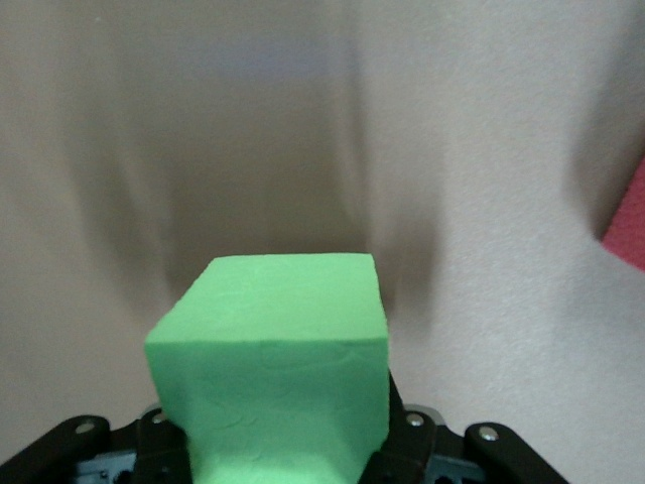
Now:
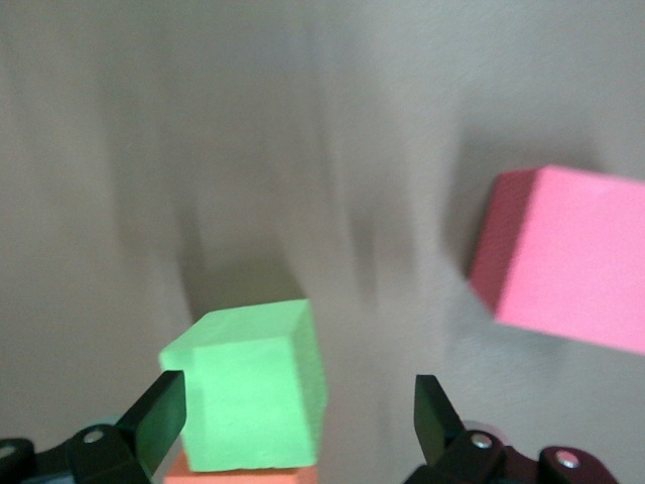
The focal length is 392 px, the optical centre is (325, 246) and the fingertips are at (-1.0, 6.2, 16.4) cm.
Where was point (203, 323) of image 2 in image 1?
[210, 278]
